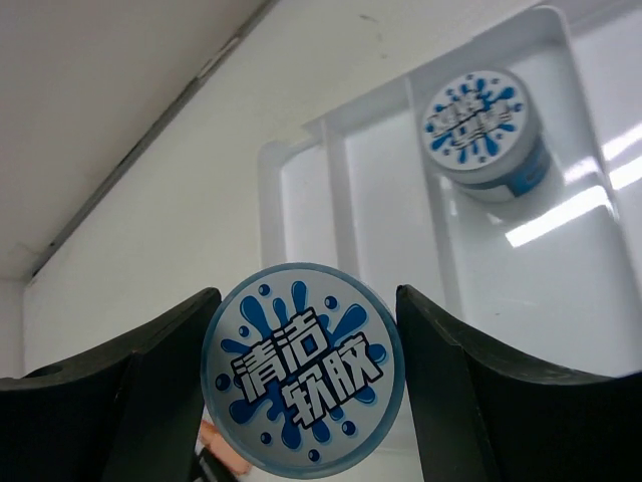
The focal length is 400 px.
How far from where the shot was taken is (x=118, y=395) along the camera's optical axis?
2.88 inches

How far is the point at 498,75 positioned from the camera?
0.216 m

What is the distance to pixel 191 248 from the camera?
47.8 centimetres

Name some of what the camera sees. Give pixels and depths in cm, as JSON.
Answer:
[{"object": "white tray", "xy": [291, 161], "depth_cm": 39.7}, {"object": "round tub", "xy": [303, 370], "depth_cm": 10.6}]

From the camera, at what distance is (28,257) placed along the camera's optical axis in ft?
2.478

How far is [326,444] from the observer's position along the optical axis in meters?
0.101

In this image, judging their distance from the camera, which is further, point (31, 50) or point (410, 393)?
point (31, 50)

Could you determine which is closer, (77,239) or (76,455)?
(76,455)

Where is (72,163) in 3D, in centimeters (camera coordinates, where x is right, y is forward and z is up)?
(-38.4, 60.2, 12.4)

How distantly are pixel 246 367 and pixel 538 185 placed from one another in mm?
234

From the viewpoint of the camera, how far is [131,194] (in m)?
0.583

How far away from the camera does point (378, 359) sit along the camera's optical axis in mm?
103

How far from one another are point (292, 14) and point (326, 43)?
7.6cm

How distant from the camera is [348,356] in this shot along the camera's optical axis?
105 mm

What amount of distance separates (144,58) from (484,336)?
0.546 metres

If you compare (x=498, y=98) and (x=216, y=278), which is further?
(x=216, y=278)

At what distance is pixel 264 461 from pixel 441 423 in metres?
0.047

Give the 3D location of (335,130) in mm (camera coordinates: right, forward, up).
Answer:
(11, 350, 100)
